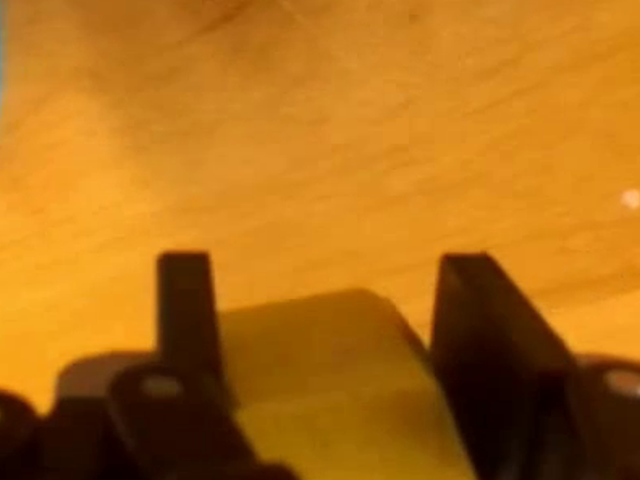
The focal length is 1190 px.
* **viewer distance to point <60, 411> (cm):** 12.7
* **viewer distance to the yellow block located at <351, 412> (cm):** 14.3
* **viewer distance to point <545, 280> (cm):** 33.9
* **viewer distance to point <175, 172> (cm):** 31.5
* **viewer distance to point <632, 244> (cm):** 33.6
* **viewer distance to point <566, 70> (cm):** 31.3
